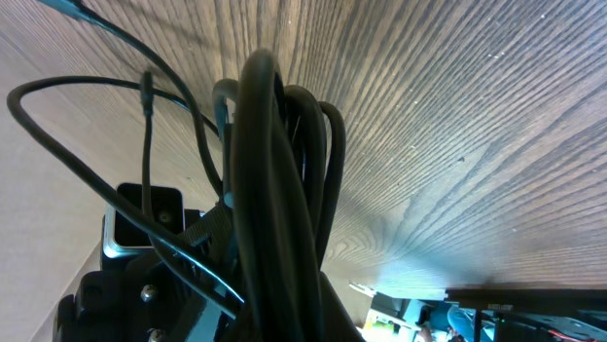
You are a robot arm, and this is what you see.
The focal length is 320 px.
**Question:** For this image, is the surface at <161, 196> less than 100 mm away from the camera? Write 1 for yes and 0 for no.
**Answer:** 0

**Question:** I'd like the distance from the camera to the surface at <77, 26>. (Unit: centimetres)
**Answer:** 21.2 cm

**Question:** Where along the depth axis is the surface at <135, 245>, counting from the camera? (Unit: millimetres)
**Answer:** 176 mm

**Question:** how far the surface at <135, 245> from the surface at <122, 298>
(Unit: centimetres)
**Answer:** 3.6 cm

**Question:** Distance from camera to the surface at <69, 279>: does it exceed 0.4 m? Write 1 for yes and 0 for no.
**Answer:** 1

